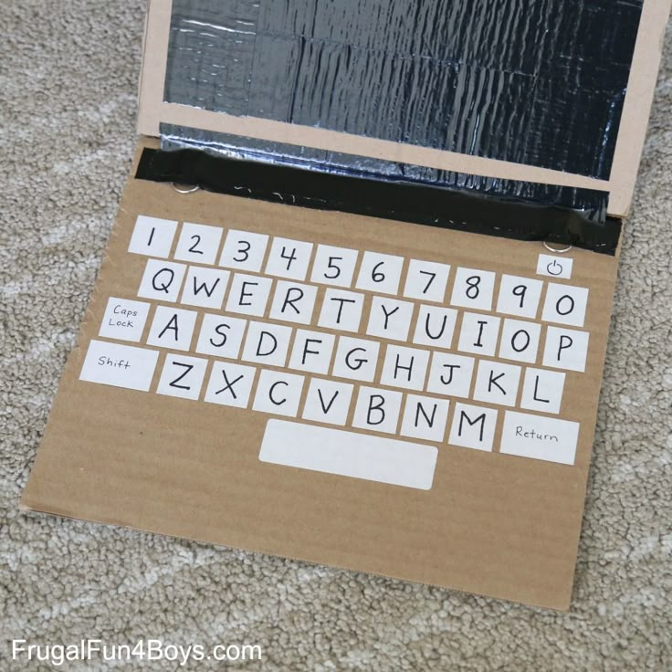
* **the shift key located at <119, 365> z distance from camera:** 76 centimetres.
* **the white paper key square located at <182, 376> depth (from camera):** 76 centimetres.
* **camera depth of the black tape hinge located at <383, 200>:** 80 centimetres.
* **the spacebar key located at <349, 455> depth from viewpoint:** 74 centimetres.
